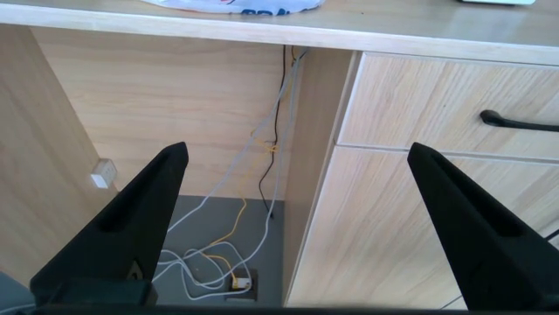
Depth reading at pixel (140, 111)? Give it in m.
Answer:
0.950 m
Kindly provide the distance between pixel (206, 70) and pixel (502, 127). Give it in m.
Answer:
0.718 m
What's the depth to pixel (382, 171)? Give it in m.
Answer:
0.411 m
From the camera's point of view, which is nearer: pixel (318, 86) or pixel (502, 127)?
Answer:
pixel (502, 127)
